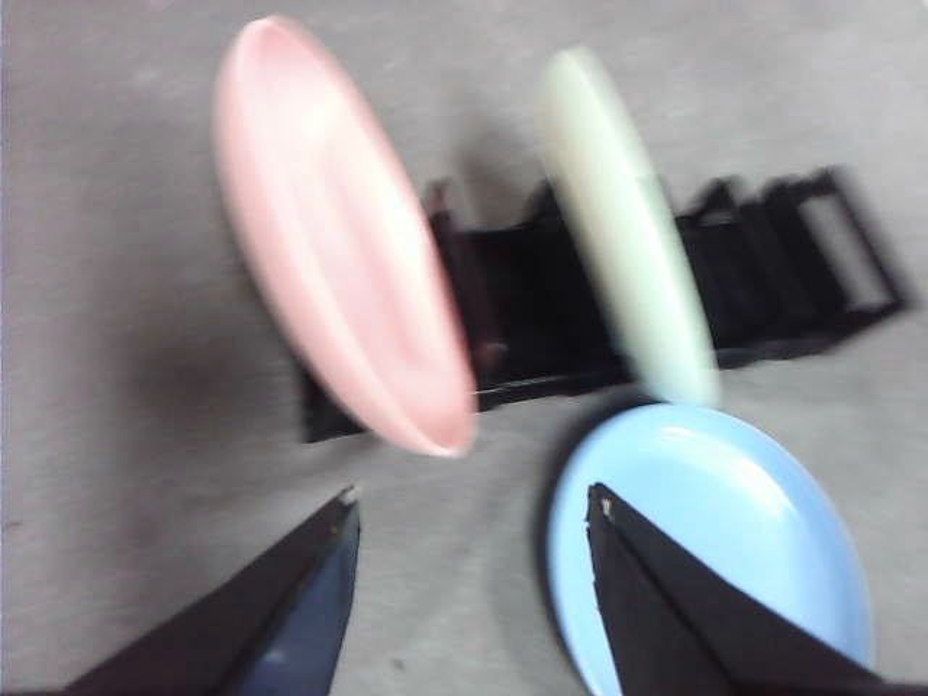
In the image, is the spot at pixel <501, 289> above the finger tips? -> Yes.
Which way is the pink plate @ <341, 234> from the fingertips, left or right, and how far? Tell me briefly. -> Roughly 6.1cm left for the pink plate @ <341, 234>.
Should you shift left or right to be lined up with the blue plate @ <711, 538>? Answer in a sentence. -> That's right.
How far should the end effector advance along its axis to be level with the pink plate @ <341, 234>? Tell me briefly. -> 18.9cm forward.
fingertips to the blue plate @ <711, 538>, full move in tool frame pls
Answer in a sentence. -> You'd move 14.3cm right, 17.8cm down and 23.1cm forward.
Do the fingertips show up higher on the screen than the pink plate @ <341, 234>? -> No.
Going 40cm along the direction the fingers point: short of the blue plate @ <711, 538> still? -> No.
